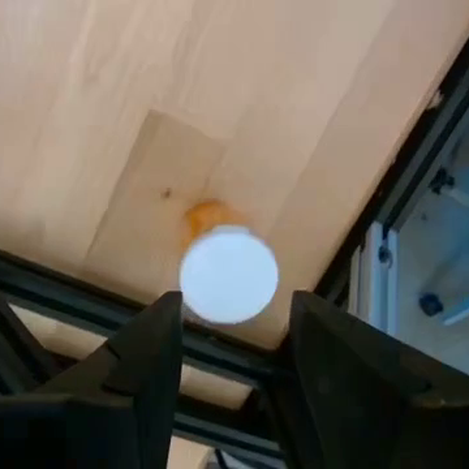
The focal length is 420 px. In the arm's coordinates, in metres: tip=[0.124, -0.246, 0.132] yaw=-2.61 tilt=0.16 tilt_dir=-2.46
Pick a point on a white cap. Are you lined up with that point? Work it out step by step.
White cap: at (227, 266)
Where the gripper would land: (175, 192)
Gap right in the picture ~ 0.016 m
Gap up in the picture ~ -0.021 m
Picture right, in the arm's axes = (cos(yaw), sin(yaw)) = (cos(-2.61), sin(-2.61)) = (-0.862, -0.507)
Picture up, in the arm's axes = (-sin(yaw), cos(yaw)) = (0.507, -0.862)
Move = gap right * picture right + gap up * picture up = 0.016 * (-0.862, -0.507) + (-0.021) * (0.507, -0.862) = (-0.024, 0.010) m
New position = tip + move = (0.124, -0.246) + (-0.024, 0.010) = (0.100, -0.236) m
Length of the move = sqrt((-0.024)**2 + 0.010**2) = 0.026 m
Lined up (within 0.02 m)? 0.026 >= 0.02, so no
